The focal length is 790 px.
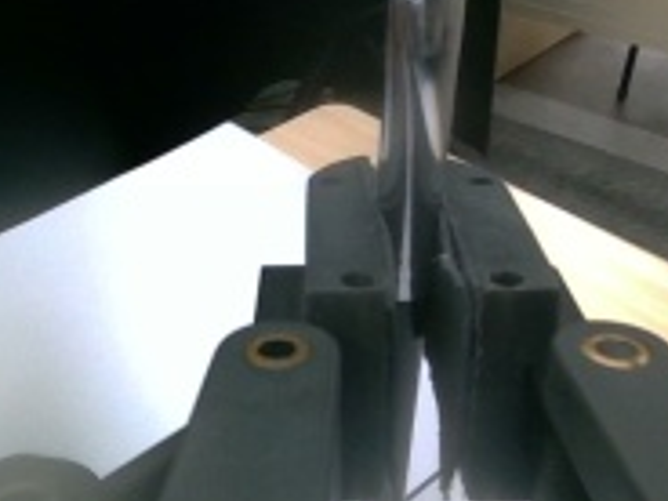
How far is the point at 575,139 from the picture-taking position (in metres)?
1.748

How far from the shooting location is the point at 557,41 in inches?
81.33

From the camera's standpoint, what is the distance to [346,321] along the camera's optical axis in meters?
0.079

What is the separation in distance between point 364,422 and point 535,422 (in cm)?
1.7

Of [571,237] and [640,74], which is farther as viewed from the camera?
[640,74]

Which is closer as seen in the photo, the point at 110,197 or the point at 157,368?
the point at 157,368

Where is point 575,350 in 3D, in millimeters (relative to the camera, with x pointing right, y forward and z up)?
(21, 70, -9)

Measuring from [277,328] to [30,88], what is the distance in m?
0.788

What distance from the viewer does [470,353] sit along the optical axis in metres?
0.079

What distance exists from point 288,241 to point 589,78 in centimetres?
165.0

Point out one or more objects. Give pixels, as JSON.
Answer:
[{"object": "makeup brush", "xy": [415, 85]}]

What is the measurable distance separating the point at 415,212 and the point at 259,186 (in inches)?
17.84

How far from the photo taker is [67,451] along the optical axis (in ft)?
1.265

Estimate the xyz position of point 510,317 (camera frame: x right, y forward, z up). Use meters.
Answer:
(0.017, 0.077, -0.006)

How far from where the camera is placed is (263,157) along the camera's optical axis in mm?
565

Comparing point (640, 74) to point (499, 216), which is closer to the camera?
point (499, 216)

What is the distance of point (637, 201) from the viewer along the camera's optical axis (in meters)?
1.553

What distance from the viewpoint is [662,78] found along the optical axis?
1888 mm
